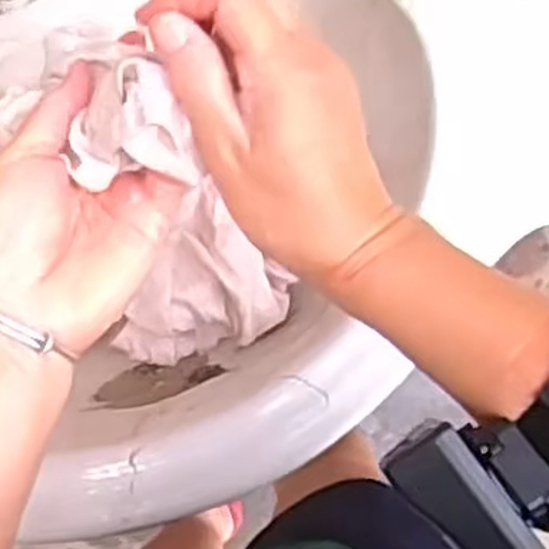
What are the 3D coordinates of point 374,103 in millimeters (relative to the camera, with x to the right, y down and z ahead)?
(61, -104, 565)

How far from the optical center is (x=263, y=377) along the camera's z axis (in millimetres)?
539

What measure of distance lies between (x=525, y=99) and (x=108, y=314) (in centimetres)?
29.2

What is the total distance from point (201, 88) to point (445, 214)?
0.715 ft

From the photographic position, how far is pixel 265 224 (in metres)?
0.37

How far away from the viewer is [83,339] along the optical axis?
37.3 cm

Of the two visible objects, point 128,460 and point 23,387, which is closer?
point 23,387

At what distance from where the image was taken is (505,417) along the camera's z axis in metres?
0.35

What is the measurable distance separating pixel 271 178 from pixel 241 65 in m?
0.04

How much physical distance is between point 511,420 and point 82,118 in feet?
0.69

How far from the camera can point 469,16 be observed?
532 mm

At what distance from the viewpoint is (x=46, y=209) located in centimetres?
37.1

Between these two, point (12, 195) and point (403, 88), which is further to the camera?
point (403, 88)

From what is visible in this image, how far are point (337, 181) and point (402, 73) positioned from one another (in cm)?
19.7

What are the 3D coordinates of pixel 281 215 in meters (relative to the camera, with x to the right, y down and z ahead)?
(0.003, -0.023, 0.367)

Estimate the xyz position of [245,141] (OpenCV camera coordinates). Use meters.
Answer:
(-0.011, -0.052, 0.357)

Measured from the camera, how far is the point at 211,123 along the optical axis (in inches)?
14.12

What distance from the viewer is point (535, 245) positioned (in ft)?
2.63

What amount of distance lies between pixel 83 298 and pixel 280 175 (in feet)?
0.31

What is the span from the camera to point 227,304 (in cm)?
53.8

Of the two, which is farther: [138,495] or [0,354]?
[138,495]
